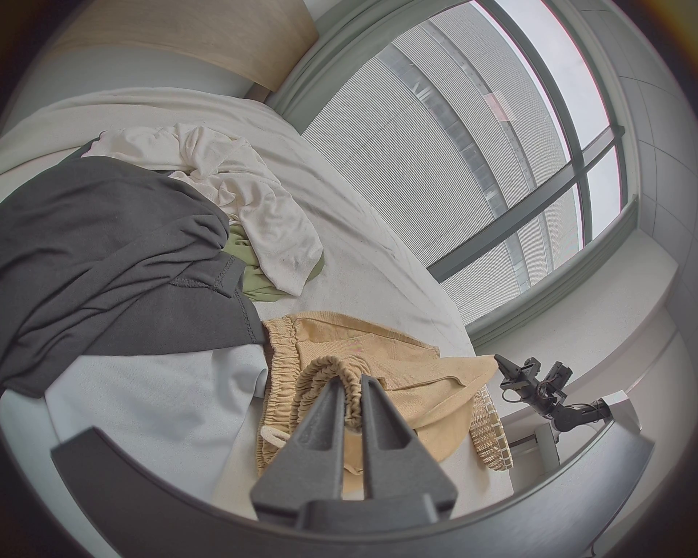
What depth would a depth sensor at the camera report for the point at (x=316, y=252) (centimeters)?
28.9
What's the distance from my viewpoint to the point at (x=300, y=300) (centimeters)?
24.8
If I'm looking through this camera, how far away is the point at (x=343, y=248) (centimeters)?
41.8
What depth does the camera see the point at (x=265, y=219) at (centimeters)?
22.2
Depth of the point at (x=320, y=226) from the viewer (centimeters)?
39.3
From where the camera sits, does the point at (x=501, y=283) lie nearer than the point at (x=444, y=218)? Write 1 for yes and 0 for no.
0
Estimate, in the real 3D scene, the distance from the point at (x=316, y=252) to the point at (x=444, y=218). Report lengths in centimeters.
122.8
